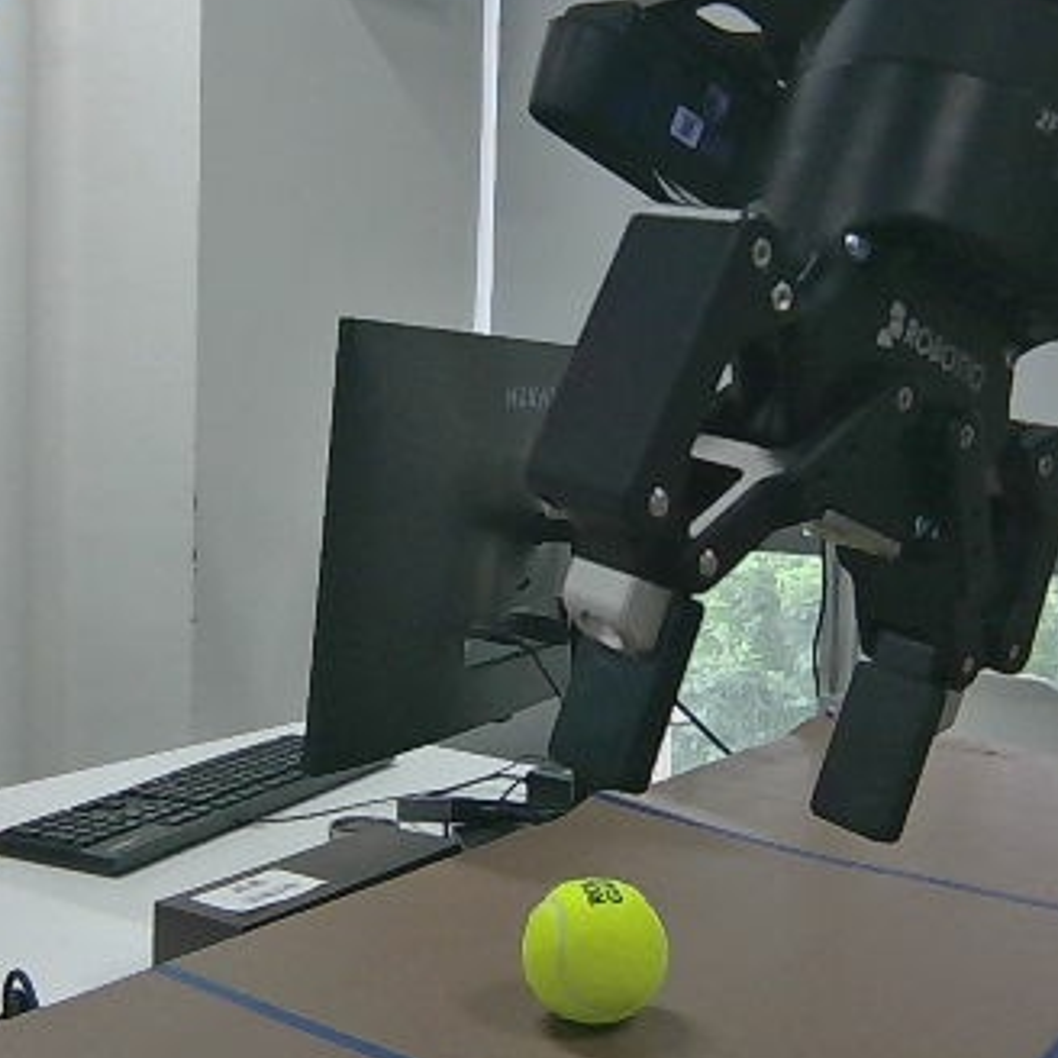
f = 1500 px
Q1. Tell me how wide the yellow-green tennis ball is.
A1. ~6.6 centimetres

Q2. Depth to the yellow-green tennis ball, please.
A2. ~68.6 centimetres

